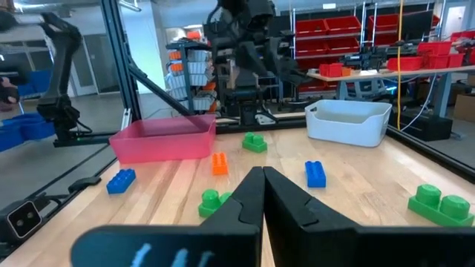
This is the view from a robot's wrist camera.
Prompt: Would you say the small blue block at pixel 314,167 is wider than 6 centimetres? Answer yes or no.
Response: No.

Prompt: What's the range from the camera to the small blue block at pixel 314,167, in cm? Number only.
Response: 45.7

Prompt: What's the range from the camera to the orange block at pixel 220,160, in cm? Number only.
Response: 52.4

